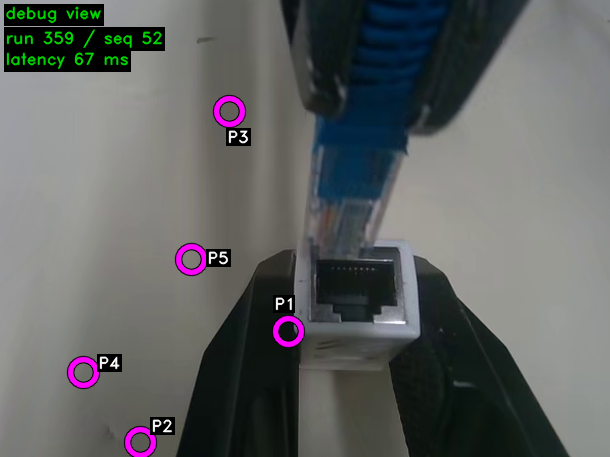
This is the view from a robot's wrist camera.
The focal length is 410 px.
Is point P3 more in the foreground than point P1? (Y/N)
N
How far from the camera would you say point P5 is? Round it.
4 inches
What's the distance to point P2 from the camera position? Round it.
3 inches
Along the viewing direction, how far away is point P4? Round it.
3 inches
